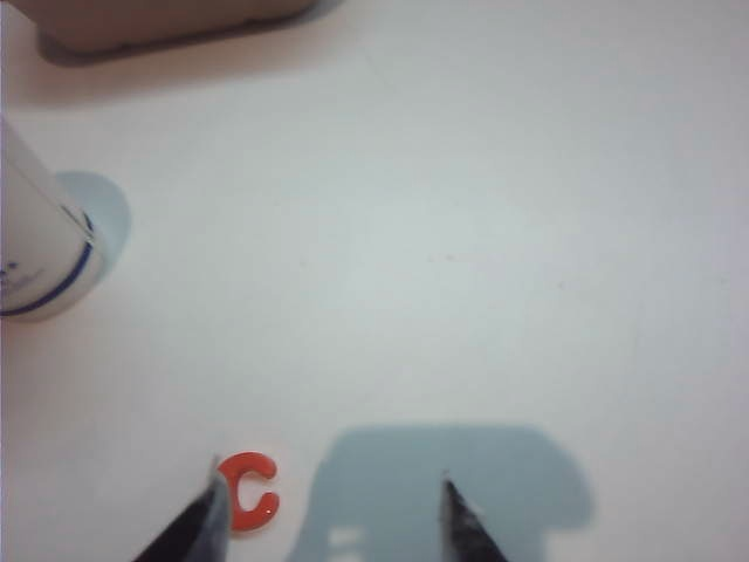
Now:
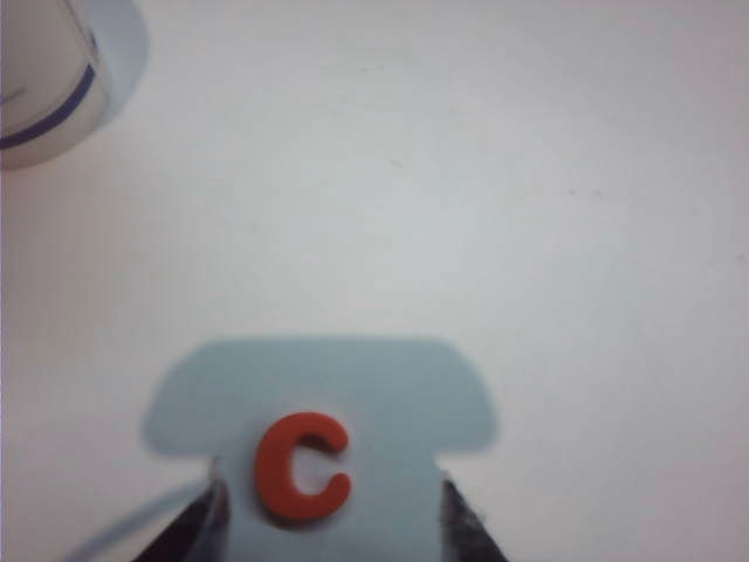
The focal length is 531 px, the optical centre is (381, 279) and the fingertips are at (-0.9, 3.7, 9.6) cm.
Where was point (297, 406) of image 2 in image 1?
[242, 450]
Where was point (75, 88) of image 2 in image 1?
[77, 261]
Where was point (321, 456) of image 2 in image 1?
[257, 482]
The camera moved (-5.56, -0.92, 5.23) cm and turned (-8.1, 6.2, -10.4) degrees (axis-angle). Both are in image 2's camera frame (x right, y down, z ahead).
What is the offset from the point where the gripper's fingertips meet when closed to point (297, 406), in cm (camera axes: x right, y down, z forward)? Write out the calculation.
In image 1: (242, 450)
Lens distortion: small
Corrected for the turn = (242, 450) rotated by (8.1, -6.2, 10.4) degrees = (162, 342)
Shift in x = 162 - 297 = -135 px
Pixels from centre = 162 - 381 = -219 px
Depth = (focal length · move right - pixels from centre · move ahead) / shift = (531 · (-5.56) - (-219) · 5.23) / (-135) = (-2952.36 - (-1145.37)) / (-135) = -1806.99 / (-135) = 13.4 cm
Right of the camera = (x - centre x) · depth / focal length = (297 - 381) · 13.4 / 531 = -2.1 cm
Down from the camera = (y - centre y) · depth / focal length = (406 - 279) · 13.4 / 531 = 3.2 cm
From the fingertips = (right, down, depth) - fingertips = (-2.1, 3.2, 13.4) - (-0.9, 3.7, 9.6) = (-1.2, -0.5, 3.8) cm
Is that point where the fingertips would close? no
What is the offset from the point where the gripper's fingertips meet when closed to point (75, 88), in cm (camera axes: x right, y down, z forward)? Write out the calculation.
In image 1: (77, 261)
Lens distortion: small
Corrected for the turn = (77, 261) rotated by (8.1, -6.2, 10.4) degrees = (4, 115)
Shift in x = 4 - 75 = -71 px
Pixels from centre = 4 - 381 = -377 px
Depth = (focal length · move right - pixels from centre · move ahead) / shift = (531 · (-5.56) - (-377) · 5.23) / (-71) = (-2952.36 - (-1971.71)) / (-71) = -980.65 / (-71) = 13.8 cm
Right of the camera = (x - centre x) · depth / focal length = (75 - 381) · 13.8 / 531 = -8.0 cm
Down from the camera = (y - centre y) · depth / focal length = (88 - 279) · 13.8 / 531 = -5.0 cm
From the fingertips = (right, down, depth) - fingertips = (-8.0, -5.0, 13.8) - (-0.9, 3.7, 9.6) = (-7.1, -8.7, 4.2) cm
Is that point where the fingertips would close? no
